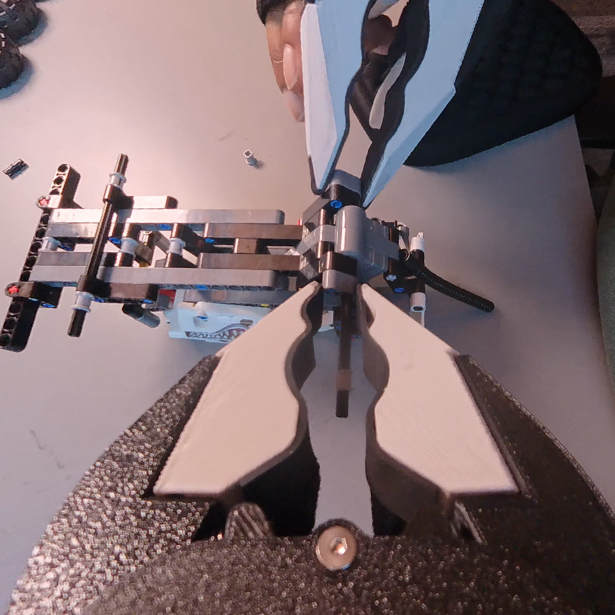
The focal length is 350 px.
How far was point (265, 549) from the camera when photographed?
0.05 meters

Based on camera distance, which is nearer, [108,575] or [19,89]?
[108,575]

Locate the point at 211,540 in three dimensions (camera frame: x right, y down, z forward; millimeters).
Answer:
(-15, 39, 58)

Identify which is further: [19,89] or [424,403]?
[19,89]

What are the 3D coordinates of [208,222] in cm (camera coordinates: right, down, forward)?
(-4.6, -4.0, 18.2)

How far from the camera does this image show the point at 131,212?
192 millimetres

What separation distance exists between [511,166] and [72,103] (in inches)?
14.03

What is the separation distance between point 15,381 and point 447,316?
27.8 centimetres

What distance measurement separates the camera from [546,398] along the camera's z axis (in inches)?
7.47

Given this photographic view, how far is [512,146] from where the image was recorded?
0.828 feet

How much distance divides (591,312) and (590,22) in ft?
5.45

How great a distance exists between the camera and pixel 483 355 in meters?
0.20

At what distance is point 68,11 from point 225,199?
0.27 m

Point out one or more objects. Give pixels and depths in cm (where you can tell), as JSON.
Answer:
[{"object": "lego chassis", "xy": [209, 251]}, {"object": "thin black axle", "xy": [343, 360], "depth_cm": 14.1}, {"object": "black ribbed hose", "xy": [454, 291], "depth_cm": 18.9}]

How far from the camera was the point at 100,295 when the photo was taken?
0.576 ft

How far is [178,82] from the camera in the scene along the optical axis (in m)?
0.32

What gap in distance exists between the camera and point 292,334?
10.5 centimetres
